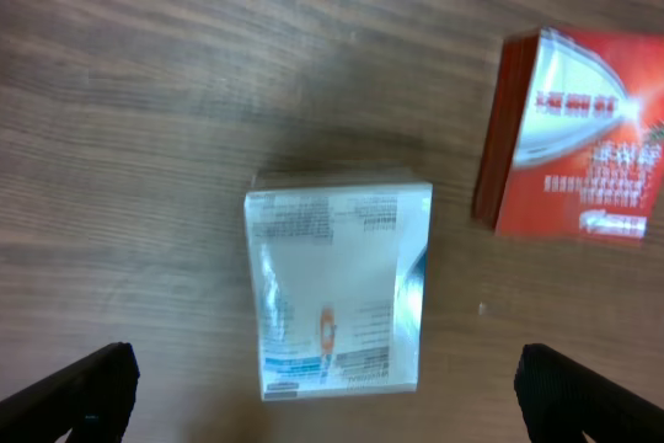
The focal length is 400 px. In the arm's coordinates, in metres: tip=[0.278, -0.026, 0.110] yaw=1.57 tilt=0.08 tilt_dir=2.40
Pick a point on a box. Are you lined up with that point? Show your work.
Box: at (596, 87)
Spot straight below the gripper: (311, 230)
Offset right in the image ~ 0.117 m
Offset up in the image ~ 0.060 m
Image right, in the arm's axes = (cos(yaw), sin(yaw)) = (cos(1.57), sin(1.57)) = (0.001, 1.000)
Image up, in the arm's axes = (-sin(yaw), cos(yaw)) = (-1.000, 0.001)
Move = offset right * image right + offset up * image up = 0.117 * (0.001, 1.000) + 0.060 * (-1.000, 0.001) = (-0.060, 0.117) m
Goal = tip + move = (0.278, -0.026) + (-0.060, 0.117) = (0.218, 0.091) m
Length of the move = sqrt((-0.060)**2 + 0.117**2) = 0.131 m
Lined up (within 0.02 m)? 0.131 >= 0.02, so no
